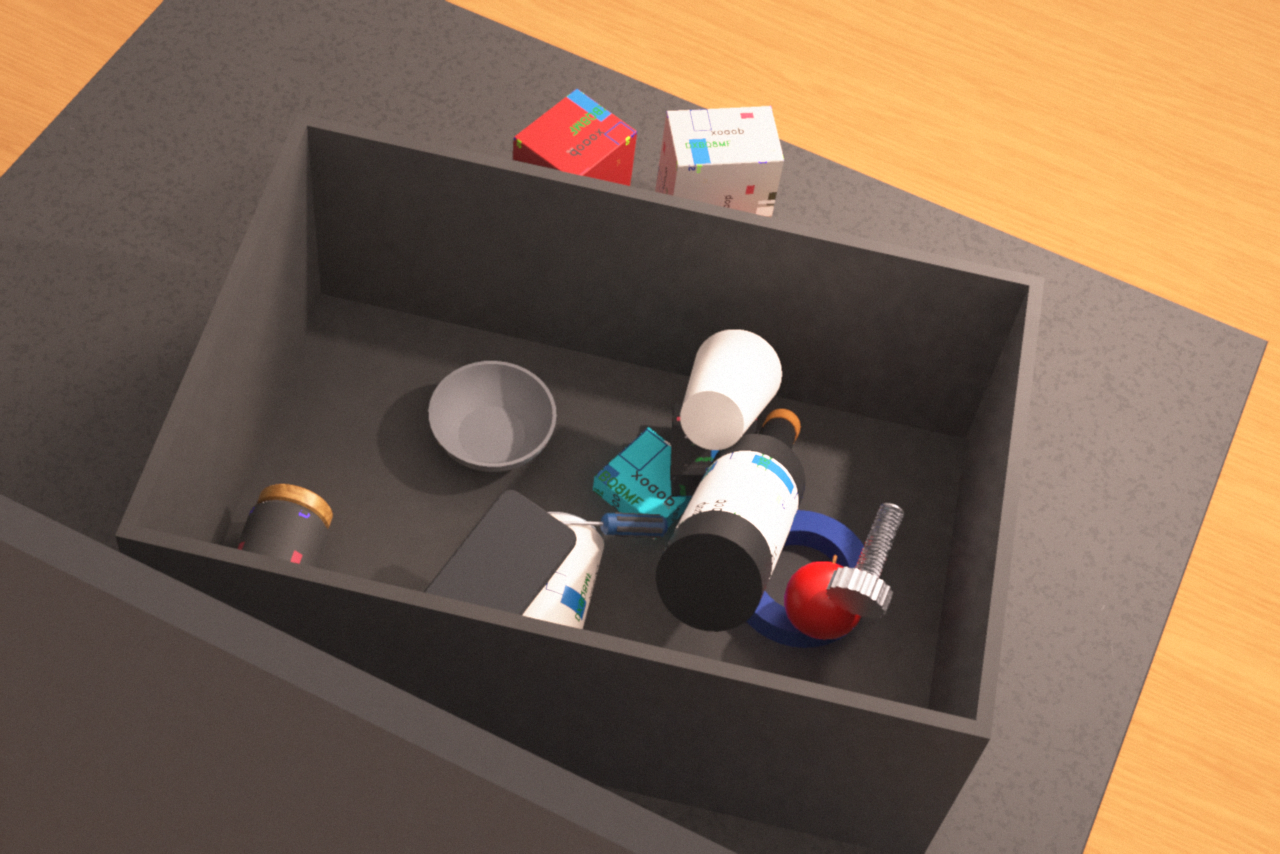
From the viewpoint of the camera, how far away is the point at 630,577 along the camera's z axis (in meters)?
1.550

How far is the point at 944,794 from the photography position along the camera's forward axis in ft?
4.397

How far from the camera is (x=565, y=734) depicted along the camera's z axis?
1.391 metres

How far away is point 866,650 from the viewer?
5.027 ft

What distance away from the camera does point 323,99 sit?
181.2cm

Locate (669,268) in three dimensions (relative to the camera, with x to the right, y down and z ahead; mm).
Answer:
(24, -129, 1551)

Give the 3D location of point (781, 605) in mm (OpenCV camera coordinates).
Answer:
(113, 142, 1521)

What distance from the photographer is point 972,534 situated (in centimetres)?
147.9

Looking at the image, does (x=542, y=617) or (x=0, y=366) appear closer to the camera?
(x=542, y=617)

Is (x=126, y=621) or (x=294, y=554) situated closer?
(x=126, y=621)

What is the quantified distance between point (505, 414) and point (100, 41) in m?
1.507

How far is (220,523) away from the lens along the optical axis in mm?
1513

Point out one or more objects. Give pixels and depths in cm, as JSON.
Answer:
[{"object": "box", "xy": [641, 479], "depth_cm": 157.5}, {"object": "screwdriver", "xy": [629, 525], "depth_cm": 150.0}]

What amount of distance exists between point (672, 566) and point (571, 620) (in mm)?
161

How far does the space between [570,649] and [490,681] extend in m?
0.093

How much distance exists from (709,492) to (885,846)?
0.303 m

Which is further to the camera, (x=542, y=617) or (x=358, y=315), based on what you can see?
(x=358, y=315)

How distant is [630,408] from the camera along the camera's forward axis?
164.2 cm
